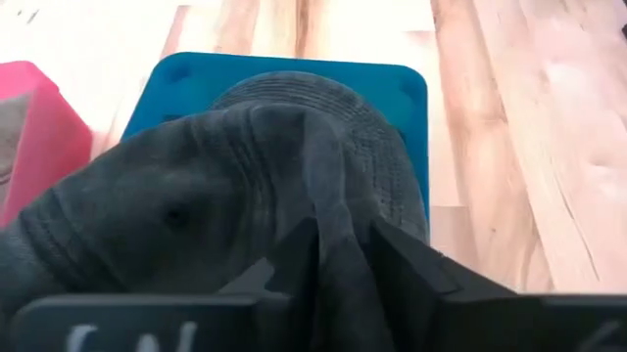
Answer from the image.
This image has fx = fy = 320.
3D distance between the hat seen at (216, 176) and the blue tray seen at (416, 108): 14.9 cm
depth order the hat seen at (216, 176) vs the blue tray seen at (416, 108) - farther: the blue tray
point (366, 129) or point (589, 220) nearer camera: point (366, 129)
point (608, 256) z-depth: 21.7 cm
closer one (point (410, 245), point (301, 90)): point (410, 245)
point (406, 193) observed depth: 12.7 cm
